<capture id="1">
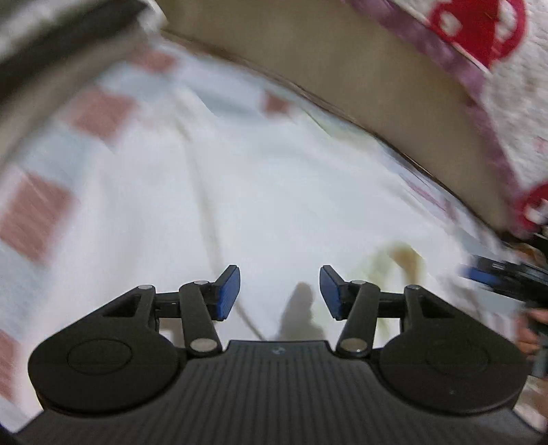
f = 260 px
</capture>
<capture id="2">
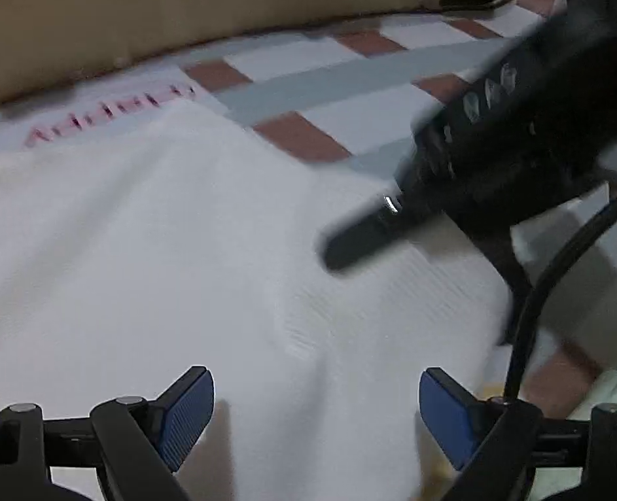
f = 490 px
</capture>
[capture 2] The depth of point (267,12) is 18.3 inches.
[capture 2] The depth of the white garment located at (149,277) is 10.7 inches.
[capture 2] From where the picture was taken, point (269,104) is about 17.1 inches away.
